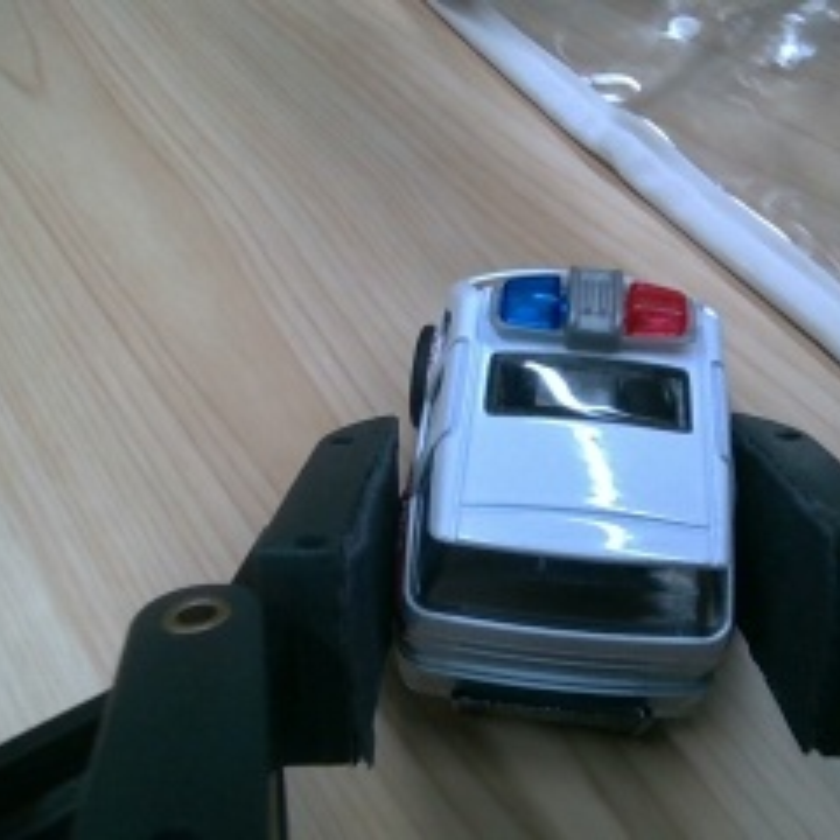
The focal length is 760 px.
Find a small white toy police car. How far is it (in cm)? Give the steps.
Position in the image: (565, 579)
Endpoints: (412, 487), (730, 504)
Apparent size = √((730 - 412)² + (504 - 487)²) = 318 px
Physical size ≈ 3.3 cm
Distance = focal length · physical size / apparent size = 760 · 3.3 / 318 = 7.9 cm
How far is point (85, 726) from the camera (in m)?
0.062
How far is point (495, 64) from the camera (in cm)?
16.7
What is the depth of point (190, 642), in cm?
6.1
